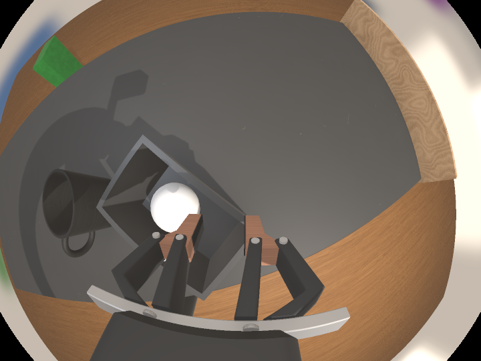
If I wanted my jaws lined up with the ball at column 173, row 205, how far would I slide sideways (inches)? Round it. Left 2 in.
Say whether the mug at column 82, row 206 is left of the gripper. Yes.
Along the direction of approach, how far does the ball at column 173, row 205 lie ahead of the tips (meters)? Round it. Around 0.03 m.
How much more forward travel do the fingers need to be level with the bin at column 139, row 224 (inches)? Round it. Around 1 in.
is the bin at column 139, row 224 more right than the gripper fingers No.
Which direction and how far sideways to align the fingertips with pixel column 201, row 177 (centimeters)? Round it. Left 4 cm.
